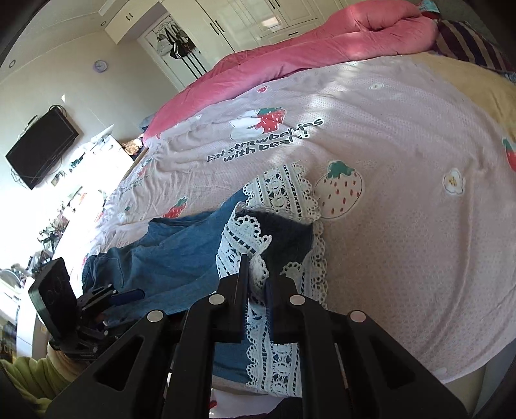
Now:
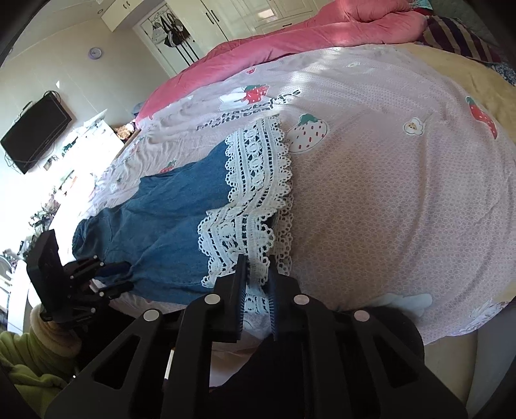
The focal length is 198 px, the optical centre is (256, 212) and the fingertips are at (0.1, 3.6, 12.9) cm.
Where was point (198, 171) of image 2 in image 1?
[216, 228]
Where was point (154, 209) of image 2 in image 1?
[168, 263]
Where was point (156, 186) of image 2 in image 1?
[168, 238]
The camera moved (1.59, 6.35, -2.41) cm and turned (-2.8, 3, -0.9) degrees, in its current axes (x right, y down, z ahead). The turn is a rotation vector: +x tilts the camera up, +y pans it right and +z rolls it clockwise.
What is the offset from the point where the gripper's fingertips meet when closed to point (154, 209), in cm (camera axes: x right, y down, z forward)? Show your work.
Same point in image 1: (168, 263)
Lens distortion: too large to triangulate
Depth by eye ~ 26.5 cm
Right of the camera ~ -15.0 cm
Down from the camera ~ -0.4 cm
Offset = (right, down, depth) - fingertips = (-15.0, -0.4, 26.5) - (0.1, 3.6, 12.9) = (-15.1, -4.0, 13.6) cm
Is that point where the fingertips would close? no
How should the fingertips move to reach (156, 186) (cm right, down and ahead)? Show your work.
Same point in image 1: (168, 238)
Lens distortion: too large to triangulate
Depth by eye ~ 29.1 cm
Right of the camera ~ -16.1 cm
Down from the camera ~ -4.2 cm
Offset = (right, down, depth) - fingertips = (-16.1, -4.2, 29.1) - (0.1, 3.6, 12.9) = (-16.2, -7.8, 16.2) cm
Is that point where the fingertips would close? no
